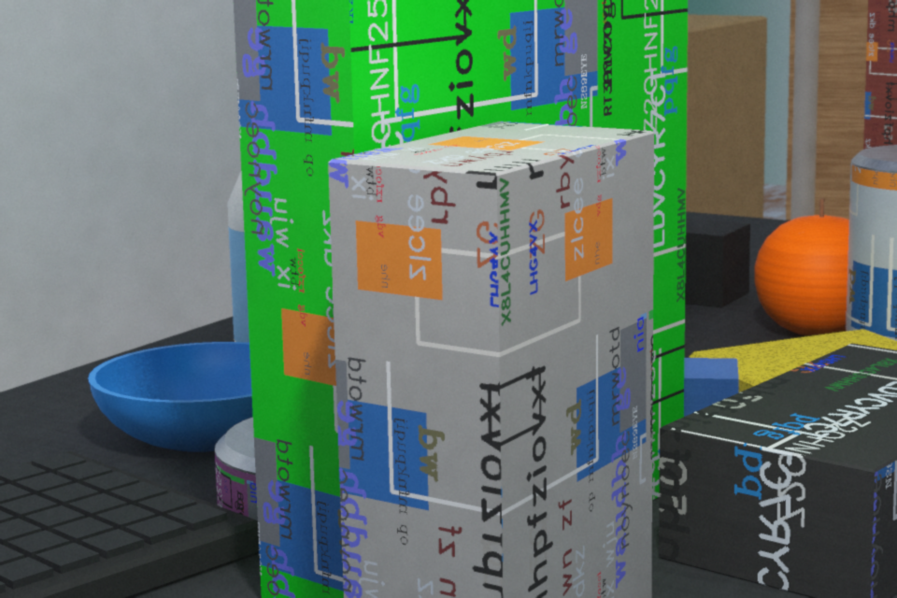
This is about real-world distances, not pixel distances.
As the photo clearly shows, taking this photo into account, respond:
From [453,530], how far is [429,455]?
0.077 feet

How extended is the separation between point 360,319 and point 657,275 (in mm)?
204

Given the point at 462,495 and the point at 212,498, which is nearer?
the point at 462,495

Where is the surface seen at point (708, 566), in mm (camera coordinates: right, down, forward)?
(95, 97, 645)

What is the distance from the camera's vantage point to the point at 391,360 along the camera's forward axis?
0.525m

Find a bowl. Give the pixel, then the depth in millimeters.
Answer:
[177, 381], 853 millimeters

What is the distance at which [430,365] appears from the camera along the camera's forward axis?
20.38 inches

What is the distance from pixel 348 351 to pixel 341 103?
81 mm

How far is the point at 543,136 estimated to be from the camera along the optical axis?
22.10 inches

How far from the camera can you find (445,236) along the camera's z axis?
506 millimetres

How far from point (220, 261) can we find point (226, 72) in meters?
0.127

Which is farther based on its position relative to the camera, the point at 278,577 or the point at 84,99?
the point at 84,99

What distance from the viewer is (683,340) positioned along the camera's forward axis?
722 mm

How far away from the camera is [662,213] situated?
0.698 metres

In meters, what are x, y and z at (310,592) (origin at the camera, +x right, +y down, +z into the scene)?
(-0.047, 0.101, 0.608)

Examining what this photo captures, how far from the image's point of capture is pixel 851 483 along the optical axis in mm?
601

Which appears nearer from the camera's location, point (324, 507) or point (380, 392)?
point (380, 392)

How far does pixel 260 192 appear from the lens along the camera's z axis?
58.7cm
